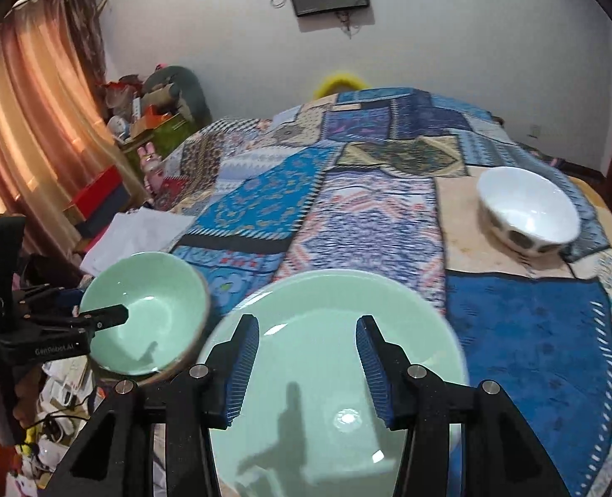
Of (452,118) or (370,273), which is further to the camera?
(452,118)

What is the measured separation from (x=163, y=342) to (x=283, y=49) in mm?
1579

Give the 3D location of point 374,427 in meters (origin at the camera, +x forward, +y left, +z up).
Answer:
(0.135, -0.045, -0.116)

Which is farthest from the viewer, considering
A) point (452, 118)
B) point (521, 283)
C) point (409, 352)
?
point (452, 118)

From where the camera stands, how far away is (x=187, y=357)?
0.629ft

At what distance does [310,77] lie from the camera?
1291 mm

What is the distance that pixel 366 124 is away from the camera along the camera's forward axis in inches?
23.84

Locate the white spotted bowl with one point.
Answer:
[528,213]

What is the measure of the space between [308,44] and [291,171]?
123.1 centimetres

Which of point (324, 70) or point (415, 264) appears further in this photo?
point (324, 70)

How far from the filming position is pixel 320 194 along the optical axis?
36.6 cm

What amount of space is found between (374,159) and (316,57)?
3.967 feet

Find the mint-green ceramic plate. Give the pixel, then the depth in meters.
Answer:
(338,384), 0.165 meters

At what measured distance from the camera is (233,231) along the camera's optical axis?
0.361m

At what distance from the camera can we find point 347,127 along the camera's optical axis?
2.155 ft

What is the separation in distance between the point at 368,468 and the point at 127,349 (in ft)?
0.838

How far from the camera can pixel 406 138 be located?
0.513m

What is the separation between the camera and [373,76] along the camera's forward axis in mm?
1204

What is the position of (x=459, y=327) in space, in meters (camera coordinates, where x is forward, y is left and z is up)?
(0.175, -0.125, -0.062)
